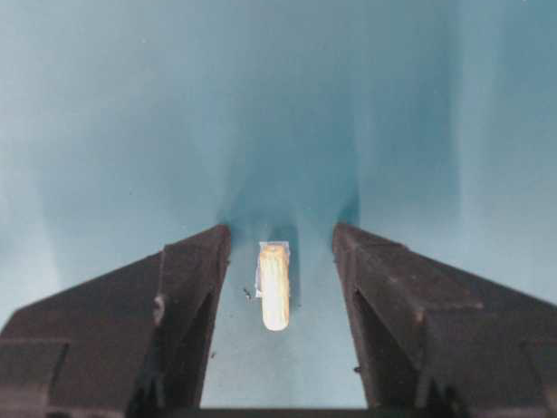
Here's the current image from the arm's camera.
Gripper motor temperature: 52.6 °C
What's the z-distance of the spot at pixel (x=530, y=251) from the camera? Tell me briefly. Around 16.8 cm.
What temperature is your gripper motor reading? 52.6 °C
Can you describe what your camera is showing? Two dark gripper fingers reach in from the bottom on either side of a small cream rod lying on a bluish-grey surface.
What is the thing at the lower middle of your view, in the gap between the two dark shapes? A small cream-coloured rod
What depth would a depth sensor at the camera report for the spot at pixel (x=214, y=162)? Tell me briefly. Looks like 16.0 cm.
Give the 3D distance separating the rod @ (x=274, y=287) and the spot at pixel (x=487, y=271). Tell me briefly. Approximately 6.1 cm.
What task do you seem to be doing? Picking up a small rod
